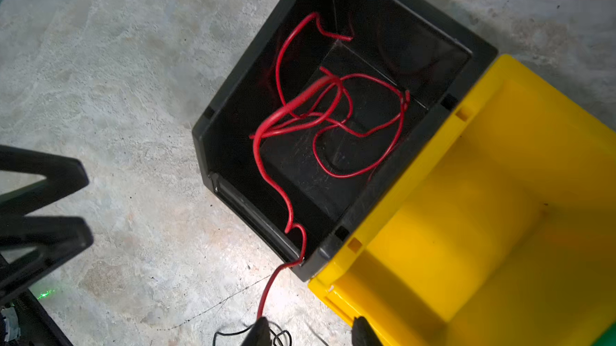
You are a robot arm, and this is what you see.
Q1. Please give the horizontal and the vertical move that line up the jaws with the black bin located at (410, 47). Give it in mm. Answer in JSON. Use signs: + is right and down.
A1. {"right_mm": 67, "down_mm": -100}

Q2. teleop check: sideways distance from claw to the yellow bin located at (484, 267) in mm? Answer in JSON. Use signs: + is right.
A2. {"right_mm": 143}

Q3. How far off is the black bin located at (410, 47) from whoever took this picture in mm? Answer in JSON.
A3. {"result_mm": 153}

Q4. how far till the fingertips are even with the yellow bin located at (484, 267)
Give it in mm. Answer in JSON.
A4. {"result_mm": 82}

